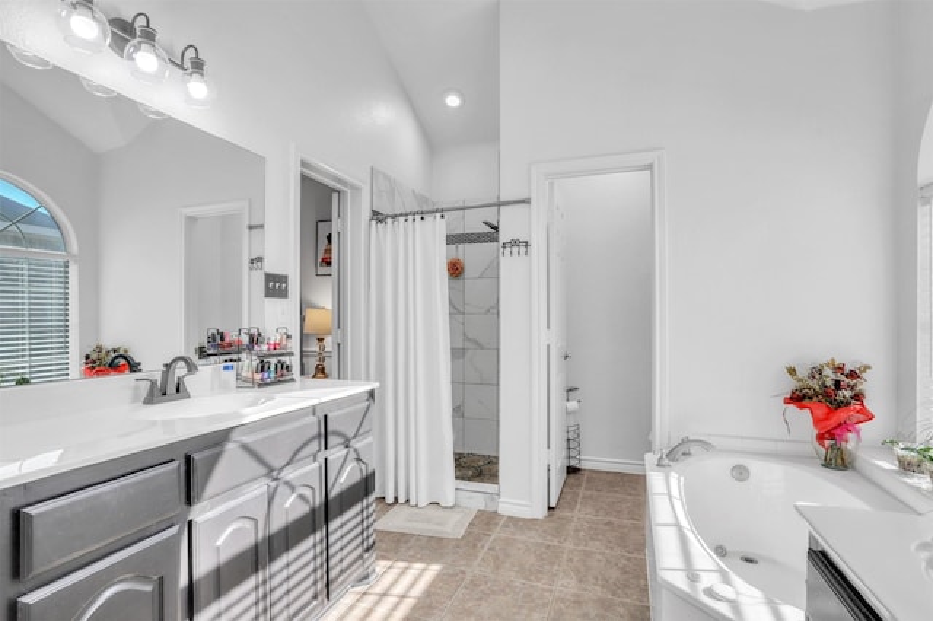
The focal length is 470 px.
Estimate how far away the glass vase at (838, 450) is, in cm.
226.0
